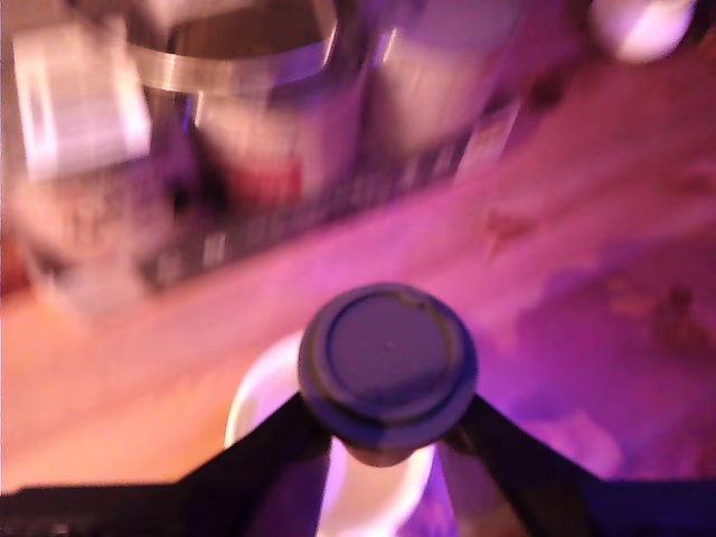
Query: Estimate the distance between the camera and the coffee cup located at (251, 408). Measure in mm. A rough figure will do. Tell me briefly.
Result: Looks like 205 mm.
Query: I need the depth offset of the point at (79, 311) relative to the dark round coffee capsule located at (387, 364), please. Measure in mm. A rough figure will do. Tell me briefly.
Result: It's 194 mm deeper.
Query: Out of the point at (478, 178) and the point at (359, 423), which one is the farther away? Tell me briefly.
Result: I think the point at (478, 178).
